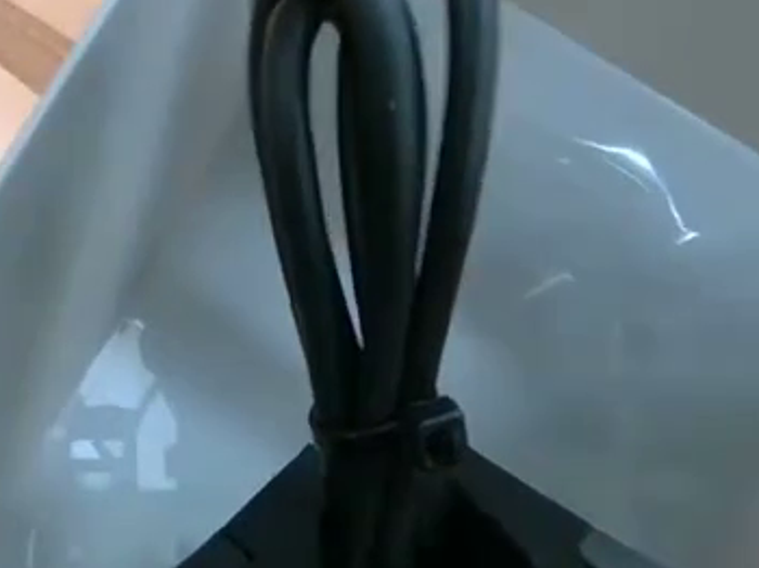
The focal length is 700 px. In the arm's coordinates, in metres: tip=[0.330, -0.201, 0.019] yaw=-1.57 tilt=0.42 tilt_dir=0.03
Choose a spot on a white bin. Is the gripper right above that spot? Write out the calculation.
White bin: pixel (76, 421)
Going straight down, the gripper lands at: (391, 465)
Offset right in the picture ≈ -0.056 m
Offset up in the picture ≈ 0.005 m
Picture right, in the arm's axes = (cos(yaw), sin(yaw)) = (cos(-1.57), sin(-1.57)) = (0.001, -1.000)
Picture up, in the arm's axes = (-sin(yaw), cos(yaw)) = (1.000, 0.001)
Move = offset right × picture right + offset up × picture up = -0.056 × (0.001, -1.000) + 0.005 × (1.000, 0.001) = (0.005, 0.056) m
Goal = tip + move = (0.330, -0.201) + (0.005, 0.056) = (0.335, -0.145) m
Distance to move = √(0.005² + 0.056²) = 0.056 m
Lined up (within 0.02 m)? 0.056 ≥ 0.02, so no
